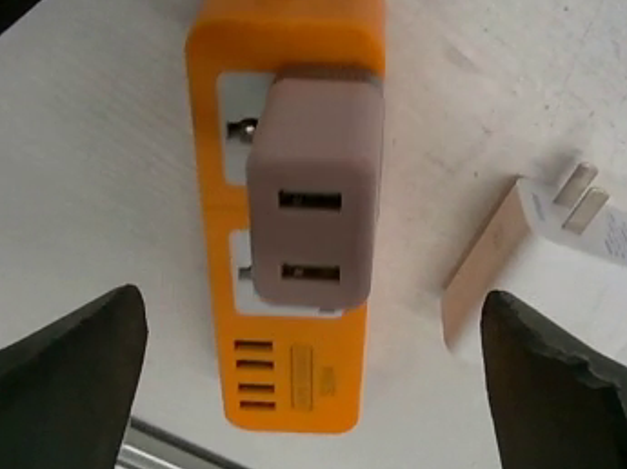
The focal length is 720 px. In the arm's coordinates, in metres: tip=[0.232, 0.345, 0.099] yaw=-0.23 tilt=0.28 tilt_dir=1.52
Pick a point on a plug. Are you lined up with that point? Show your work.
Plug: at (589, 264)
Spot straight below the gripper: (314, 289)
Error right in the image ~ 0.075 m
Error up in the image ~ -0.028 m (as if seen from straight overhead; perspective puts the point's pixel above the landing spot)
Image right, in the arm's axes = (cos(yaw), sin(yaw)) = (cos(-0.23), sin(-0.23)) = (0.974, -0.228)
Image up, in the arm's axes = (-sin(yaw), cos(yaw)) = (0.228, 0.974)
Move = error right * image right + error up * image up = 0.075 * (0.974, -0.228) + (-0.028) * (0.228, 0.974) = (0.067, -0.044) m
New position = tip + move = (0.232, 0.345) + (0.067, -0.044) = (0.299, 0.301) m
Distance to move = sqrt(0.067**2 + (-0.044)**2) = 0.080 m
Lined up (within 0.02 m)? 0.080 >= 0.02, so no
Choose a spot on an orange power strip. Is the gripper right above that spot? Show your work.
Orange power strip: at (291, 360)
Spot straight below the gripper: (314, 289)
Error right in the image ~ -0.013 m
Error up in the image ~ -0.074 m
Image right, in the arm's axes = (cos(yaw), sin(yaw)) = (cos(-0.23), sin(-0.23)) = (0.974, -0.228)
Image up, in the arm's axes = (-sin(yaw), cos(yaw)) = (0.228, 0.974)
Move = error right * image right + error up * image up = -0.013 * (0.974, -0.228) + (-0.074) * (0.228, 0.974) = (-0.030, -0.069) m
New position = tip + move = (0.232, 0.345) + (-0.030, -0.069) = (0.202, 0.276) m
Distance to move = sqrt((-0.030)**2 + (-0.069)**2) = 0.075 m
Lined up (within 0.02 m)? 0.075 >= 0.02, so no
